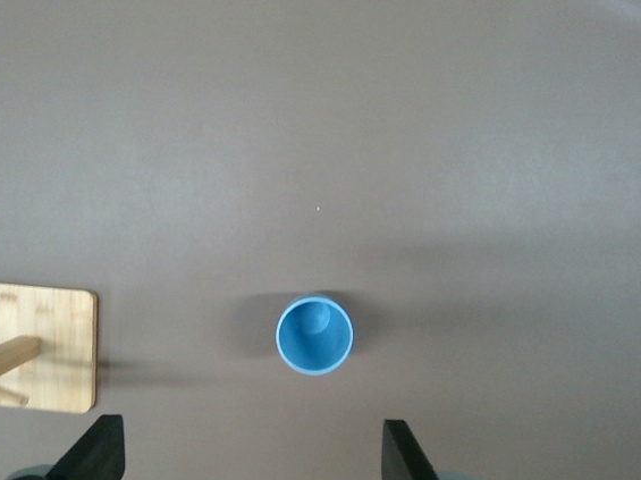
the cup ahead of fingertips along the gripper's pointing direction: 15 in
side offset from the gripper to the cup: 2 in right
